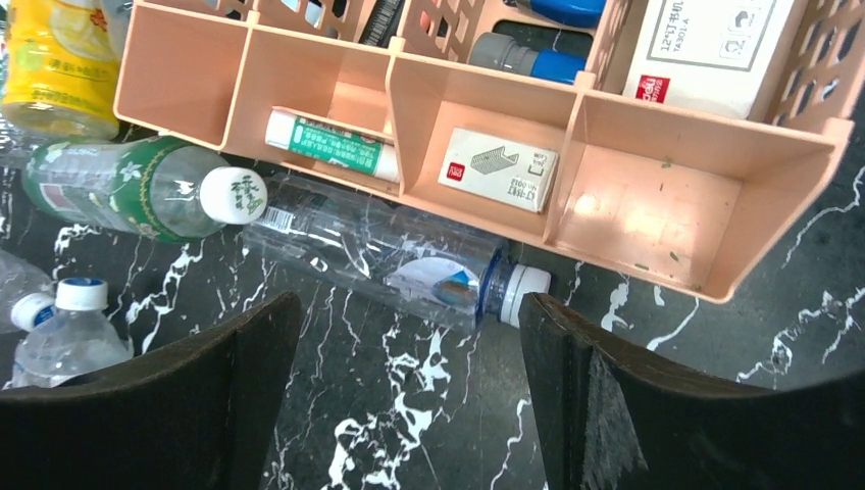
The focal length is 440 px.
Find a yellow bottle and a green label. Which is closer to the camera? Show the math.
Yellow bottle: at (64, 66), depth: about 30.9 cm
Green label: at (322, 142), depth: about 23.5 cm
Depths: 23.5 < 30.9
Closer to the camera: green label
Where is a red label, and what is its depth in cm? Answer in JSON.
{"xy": [653, 86], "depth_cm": 20.0}
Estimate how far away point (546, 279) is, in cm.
22.0
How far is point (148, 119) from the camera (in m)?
0.244
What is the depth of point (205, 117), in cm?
26.4
